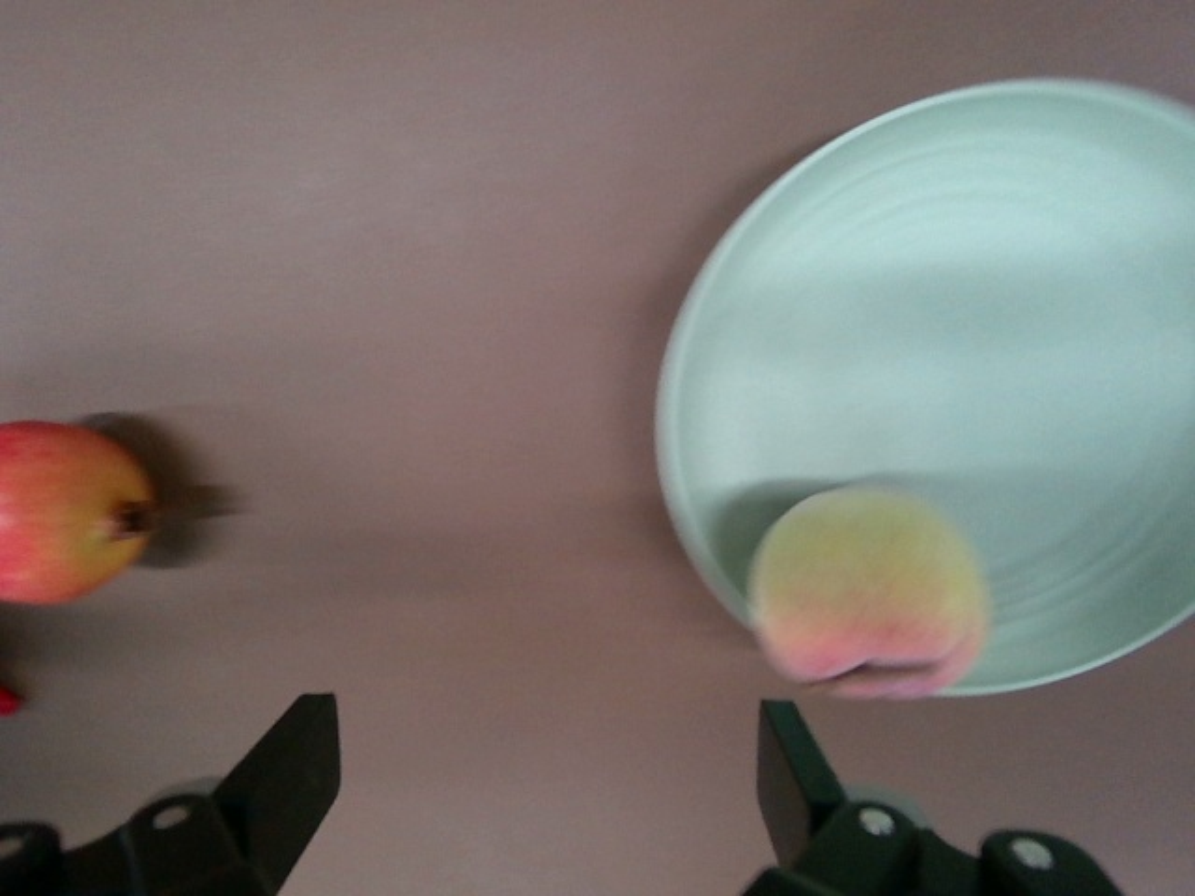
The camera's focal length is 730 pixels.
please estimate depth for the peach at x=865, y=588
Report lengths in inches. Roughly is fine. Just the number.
9
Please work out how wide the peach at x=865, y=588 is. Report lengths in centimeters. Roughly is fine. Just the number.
8
